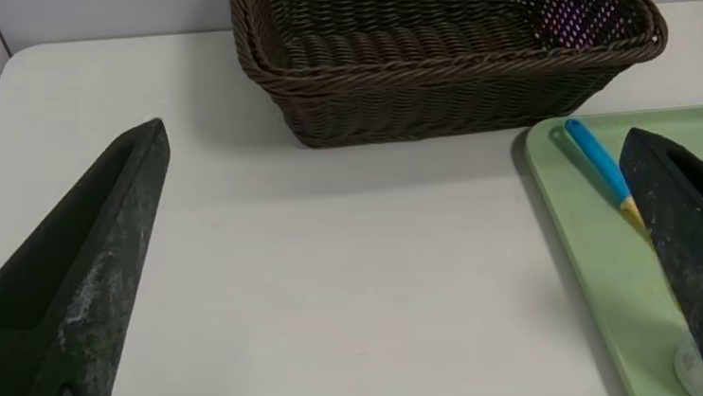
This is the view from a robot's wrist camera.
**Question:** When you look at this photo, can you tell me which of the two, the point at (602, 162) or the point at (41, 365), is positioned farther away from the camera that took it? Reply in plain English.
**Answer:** In this photo, of the point at (602, 162) and the point at (41, 365), the more distant one is the point at (602, 162).

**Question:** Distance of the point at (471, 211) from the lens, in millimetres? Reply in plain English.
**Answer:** The distance between the camera and the point at (471, 211) comes out to 438 mm.

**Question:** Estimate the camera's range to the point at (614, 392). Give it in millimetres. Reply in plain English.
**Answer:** The depth at the point at (614, 392) is 356 mm.

